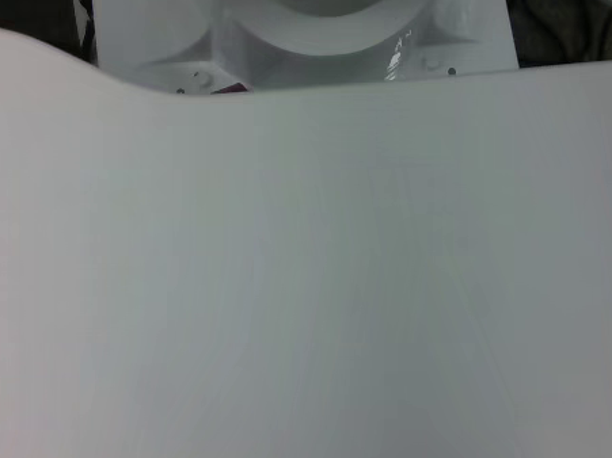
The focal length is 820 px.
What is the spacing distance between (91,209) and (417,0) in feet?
1.715

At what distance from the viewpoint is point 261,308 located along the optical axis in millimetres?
204

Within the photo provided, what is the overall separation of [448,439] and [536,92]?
9.8 centimetres

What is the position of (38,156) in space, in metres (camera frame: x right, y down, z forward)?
(-0.066, -0.018, 0.209)

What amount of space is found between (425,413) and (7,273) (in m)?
0.106

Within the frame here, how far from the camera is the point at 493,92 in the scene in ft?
0.737

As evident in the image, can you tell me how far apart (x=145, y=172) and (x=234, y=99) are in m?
0.030

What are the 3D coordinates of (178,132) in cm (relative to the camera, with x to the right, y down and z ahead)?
(-3.3, -2.5, 21.4)

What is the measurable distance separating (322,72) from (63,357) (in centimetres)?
54.8

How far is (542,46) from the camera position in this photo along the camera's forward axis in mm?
1100

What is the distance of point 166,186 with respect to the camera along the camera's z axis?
210 mm

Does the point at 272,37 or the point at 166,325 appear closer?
the point at 166,325

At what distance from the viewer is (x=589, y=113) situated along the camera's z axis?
0.226 metres

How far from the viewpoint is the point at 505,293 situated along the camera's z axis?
0.210 metres

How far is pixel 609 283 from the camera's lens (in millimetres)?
213

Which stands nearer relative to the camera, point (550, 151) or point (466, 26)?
point (550, 151)

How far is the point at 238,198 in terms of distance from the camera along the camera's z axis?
21.1 centimetres

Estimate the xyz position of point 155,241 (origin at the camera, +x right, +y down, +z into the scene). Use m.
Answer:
(-0.037, 0.003, 0.206)

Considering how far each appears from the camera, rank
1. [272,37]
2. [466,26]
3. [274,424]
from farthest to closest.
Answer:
1. [466,26]
2. [272,37]
3. [274,424]

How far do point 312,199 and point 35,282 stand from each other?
0.070 meters

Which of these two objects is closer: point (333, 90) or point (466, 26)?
point (333, 90)

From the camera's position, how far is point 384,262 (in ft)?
0.688

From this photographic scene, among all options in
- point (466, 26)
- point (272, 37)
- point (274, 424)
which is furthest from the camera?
point (466, 26)
